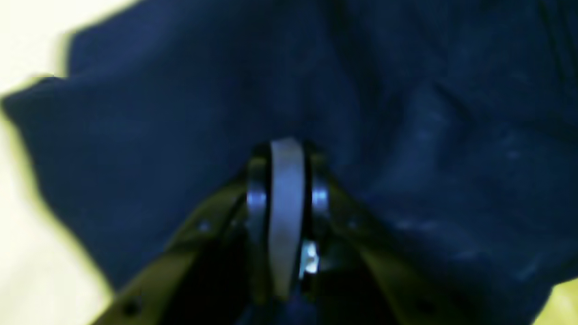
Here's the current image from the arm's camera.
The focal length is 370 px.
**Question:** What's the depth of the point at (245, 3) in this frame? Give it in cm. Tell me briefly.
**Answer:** About 18.4 centimeters from the camera.

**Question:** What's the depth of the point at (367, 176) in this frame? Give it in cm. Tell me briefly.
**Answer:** About 17.8 centimeters from the camera.

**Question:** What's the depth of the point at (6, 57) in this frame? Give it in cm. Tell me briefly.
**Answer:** About 14.6 centimeters from the camera.

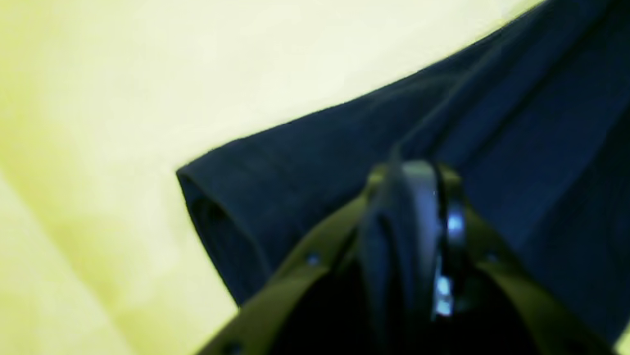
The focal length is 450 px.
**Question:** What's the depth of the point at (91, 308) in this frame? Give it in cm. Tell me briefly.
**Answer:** About 14.9 centimeters from the camera.

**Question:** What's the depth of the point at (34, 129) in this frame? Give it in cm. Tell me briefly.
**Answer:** About 15.2 centimeters from the camera.

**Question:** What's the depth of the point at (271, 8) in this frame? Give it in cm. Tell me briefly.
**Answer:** About 18.1 centimeters from the camera.

